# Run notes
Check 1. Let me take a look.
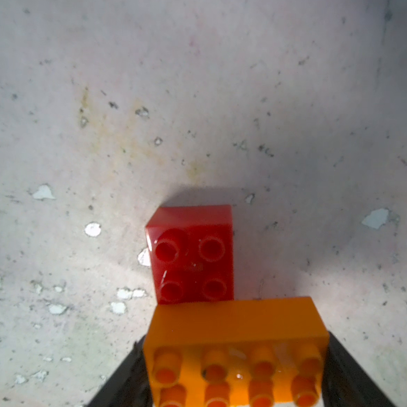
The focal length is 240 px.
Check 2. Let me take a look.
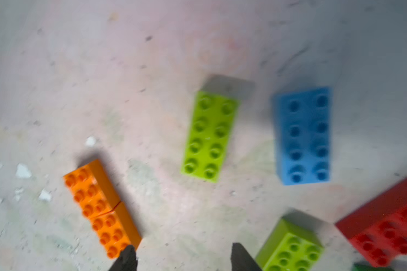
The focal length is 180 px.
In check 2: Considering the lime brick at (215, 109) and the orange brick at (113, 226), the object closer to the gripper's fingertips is the lime brick.
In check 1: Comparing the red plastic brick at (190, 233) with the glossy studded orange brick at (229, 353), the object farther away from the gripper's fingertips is the red plastic brick.
